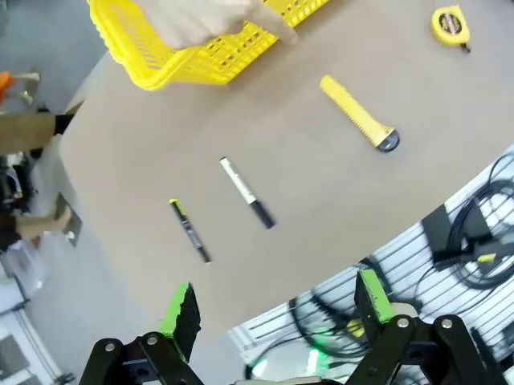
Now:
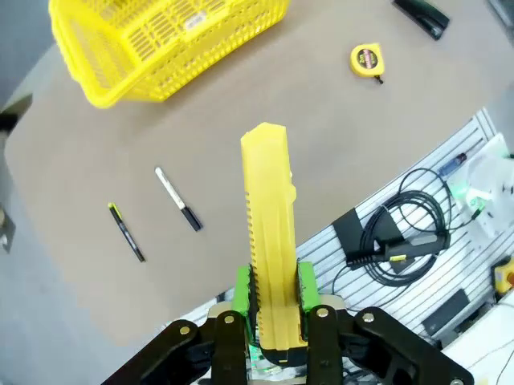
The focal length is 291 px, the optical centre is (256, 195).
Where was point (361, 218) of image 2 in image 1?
[449, 212]
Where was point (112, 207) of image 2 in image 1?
[173, 202]
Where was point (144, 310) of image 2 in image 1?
[209, 313]
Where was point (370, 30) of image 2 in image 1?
out of view
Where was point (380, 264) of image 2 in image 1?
[466, 264]
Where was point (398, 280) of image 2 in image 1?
[484, 283]
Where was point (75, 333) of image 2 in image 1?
[141, 326]
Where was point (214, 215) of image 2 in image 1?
[289, 210]
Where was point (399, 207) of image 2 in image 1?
[489, 198]
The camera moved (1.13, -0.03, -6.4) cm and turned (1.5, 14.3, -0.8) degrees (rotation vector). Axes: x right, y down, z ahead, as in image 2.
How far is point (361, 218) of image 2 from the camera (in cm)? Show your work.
In image 1: (449, 212)
Lens distortion: too large to triangulate
Depth by eye: about 62.3 cm
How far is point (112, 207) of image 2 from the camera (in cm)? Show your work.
In image 1: (173, 202)
Lens distortion: too large to triangulate
Depth by eye: about 52.3 cm
